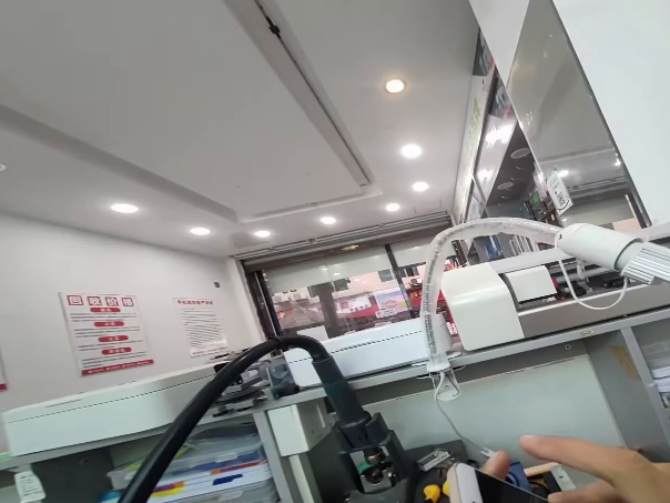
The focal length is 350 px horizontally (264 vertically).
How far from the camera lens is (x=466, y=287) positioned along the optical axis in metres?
0.46

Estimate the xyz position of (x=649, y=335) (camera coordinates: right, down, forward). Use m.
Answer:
(0.441, 0.155, 0.389)

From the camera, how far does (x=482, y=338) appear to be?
438 mm

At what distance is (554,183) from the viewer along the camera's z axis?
1015 millimetres

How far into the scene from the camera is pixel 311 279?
6.69m

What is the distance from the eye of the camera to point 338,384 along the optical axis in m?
0.46

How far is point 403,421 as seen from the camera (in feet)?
1.99

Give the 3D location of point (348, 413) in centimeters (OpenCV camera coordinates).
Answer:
(1.3, 27.9, 45.7)

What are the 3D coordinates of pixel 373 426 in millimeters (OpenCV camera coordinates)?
(43, 307, 451)

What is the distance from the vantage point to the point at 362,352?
0.49 metres

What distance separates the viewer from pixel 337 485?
0.54 metres

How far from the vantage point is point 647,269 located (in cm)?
18.9
